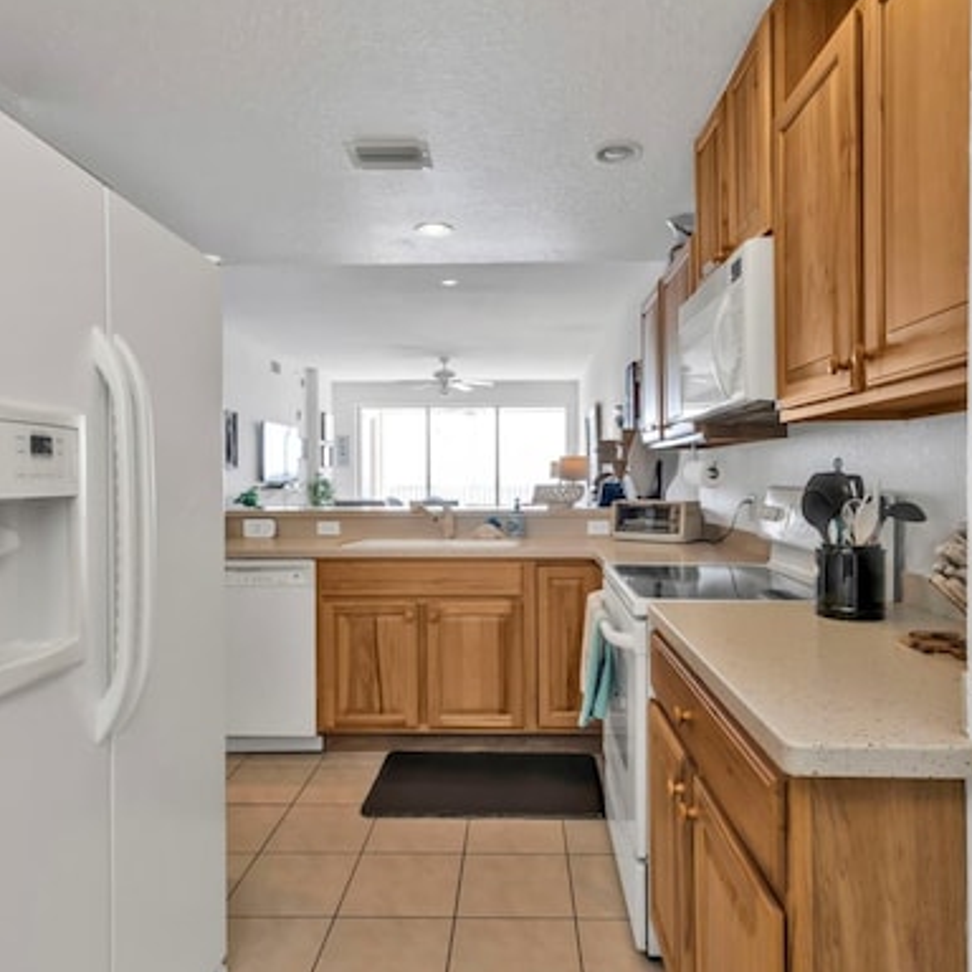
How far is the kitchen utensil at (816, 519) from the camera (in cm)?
184.5
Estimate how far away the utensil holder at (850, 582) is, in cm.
160.1
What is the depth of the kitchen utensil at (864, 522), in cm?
160.5
